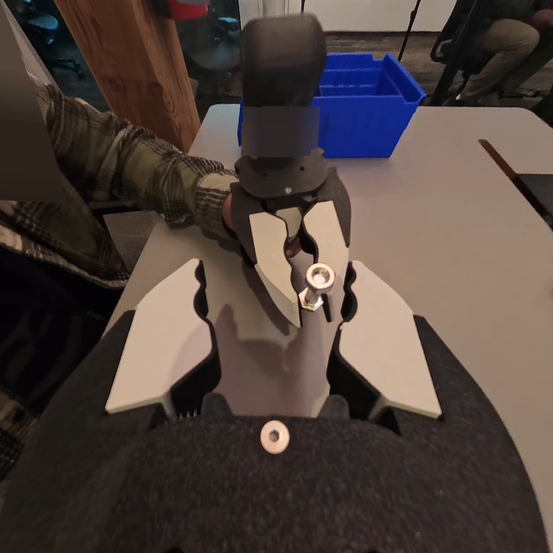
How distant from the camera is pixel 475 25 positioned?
0.829 meters

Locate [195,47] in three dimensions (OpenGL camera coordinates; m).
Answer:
(-0.630, 1.781, -1.808)

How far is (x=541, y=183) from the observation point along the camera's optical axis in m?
0.394

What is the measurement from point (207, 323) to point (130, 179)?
0.341 metres

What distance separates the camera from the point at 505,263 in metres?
0.304

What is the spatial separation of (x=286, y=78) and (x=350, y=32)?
531.6cm

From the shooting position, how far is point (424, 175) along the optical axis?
411mm

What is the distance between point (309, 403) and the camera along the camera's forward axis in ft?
0.713

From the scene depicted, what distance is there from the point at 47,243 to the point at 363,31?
17.621 ft

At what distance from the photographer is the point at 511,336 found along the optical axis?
0.250 meters

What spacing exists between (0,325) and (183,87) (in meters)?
0.723

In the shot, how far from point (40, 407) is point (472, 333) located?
482 mm

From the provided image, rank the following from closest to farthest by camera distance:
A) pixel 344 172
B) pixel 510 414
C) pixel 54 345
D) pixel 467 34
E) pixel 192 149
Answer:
pixel 510 414 < pixel 54 345 < pixel 344 172 < pixel 192 149 < pixel 467 34

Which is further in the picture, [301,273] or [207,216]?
[301,273]

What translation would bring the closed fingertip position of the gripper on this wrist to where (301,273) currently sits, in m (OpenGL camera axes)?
(0.032, -0.005, -0.155)

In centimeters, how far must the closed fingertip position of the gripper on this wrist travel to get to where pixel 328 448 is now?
10.6

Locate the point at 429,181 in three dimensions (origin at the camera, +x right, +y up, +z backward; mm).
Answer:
(264, 165, -401)

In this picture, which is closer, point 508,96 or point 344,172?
point 344,172

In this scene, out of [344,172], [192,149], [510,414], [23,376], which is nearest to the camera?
[510,414]

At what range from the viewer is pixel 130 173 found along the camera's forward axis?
32.3 centimetres

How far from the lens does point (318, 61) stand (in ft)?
0.386

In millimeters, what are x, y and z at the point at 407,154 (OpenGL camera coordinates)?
(253, 235, -447)

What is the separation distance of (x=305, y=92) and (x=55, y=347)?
1.174 feet

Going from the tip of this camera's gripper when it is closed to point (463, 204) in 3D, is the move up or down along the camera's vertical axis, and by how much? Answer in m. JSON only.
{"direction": "up", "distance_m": 0.105}

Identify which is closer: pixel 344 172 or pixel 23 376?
pixel 23 376

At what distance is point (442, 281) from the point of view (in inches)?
11.39

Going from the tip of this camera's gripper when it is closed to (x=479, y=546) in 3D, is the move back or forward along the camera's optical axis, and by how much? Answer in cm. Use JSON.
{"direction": "back", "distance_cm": 10.7}
